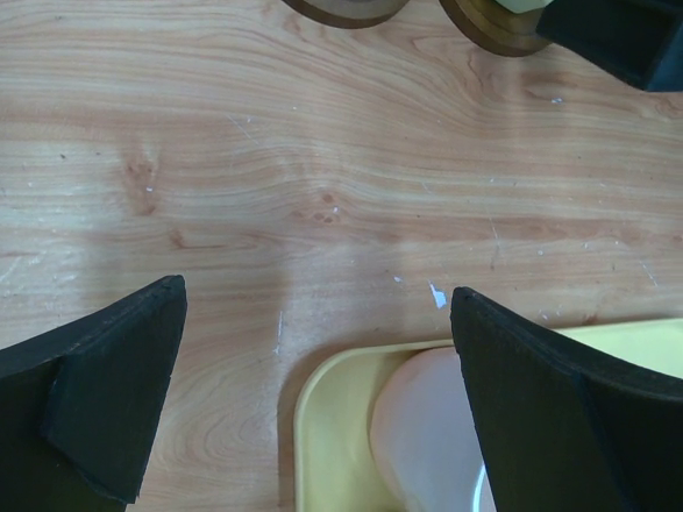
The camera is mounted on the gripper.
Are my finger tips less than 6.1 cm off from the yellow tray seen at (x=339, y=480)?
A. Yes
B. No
B. No
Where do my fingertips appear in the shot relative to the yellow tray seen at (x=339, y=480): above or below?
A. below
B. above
B. above
